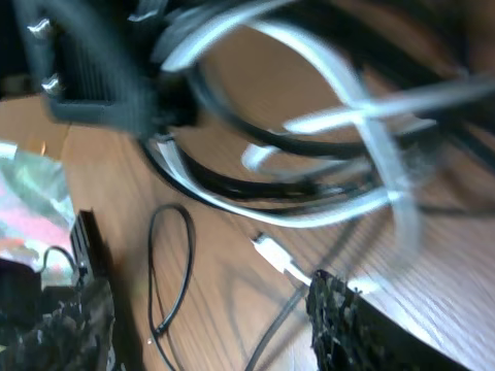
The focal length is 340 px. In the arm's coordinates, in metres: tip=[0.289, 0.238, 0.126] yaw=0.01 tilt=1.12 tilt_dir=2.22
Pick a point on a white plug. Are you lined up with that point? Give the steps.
White plug: at (270, 250)
Where the gripper would land if it went straight down: (405, 311)
Offset right in the picture ~ -0.088 m
Offset up in the picture ~ 0.044 m
Picture right, in the arm's axes = (cos(yaw), sin(yaw)) = (cos(0.01), sin(0.01)) = (1.000, 0.010)
Picture up, in the arm's axes = (-sin(yaw), cos(yaw)) = (-0.010, 1.000)
Move = offset right * picture right + offset up * picture up = -0.088 * (1.000, 0.010) + 0.044 * (-0.010, 1.000) = (-0.088, 0.043) m
Goal = tip + move = (0.289, 0.238) + (-0.088, 0.043) = (0.201, 0.281) m
Distance to move = sqrt((-0.088)**2 + 0.043**2) = 0.098 m
Lined up (within 0.02 m)? 0.098 >= 0.02, so no
